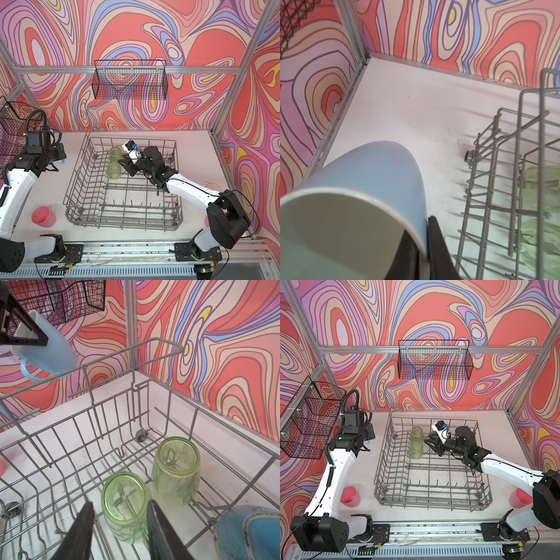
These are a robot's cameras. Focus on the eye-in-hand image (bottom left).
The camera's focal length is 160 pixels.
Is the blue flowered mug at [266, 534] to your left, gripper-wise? no
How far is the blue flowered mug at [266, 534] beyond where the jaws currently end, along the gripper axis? Roughly 1.0 centimetres.
